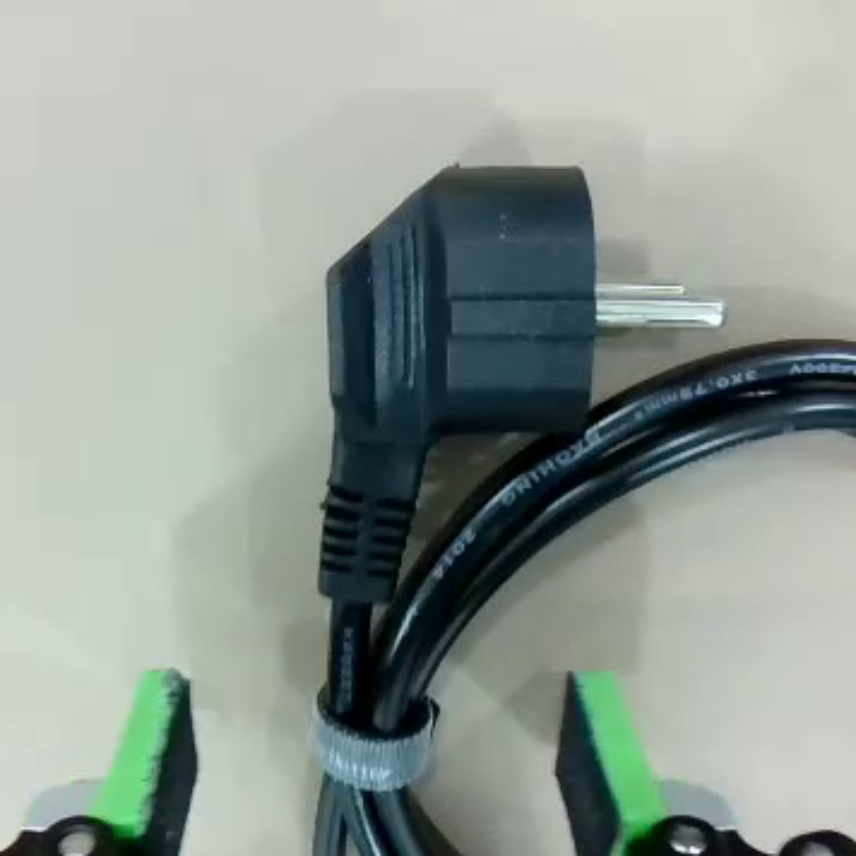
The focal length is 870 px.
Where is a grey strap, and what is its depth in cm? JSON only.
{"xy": [369, 744], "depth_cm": 13.8}
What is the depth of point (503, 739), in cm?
15.7
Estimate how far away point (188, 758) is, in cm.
12.9
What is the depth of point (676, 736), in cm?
15.3
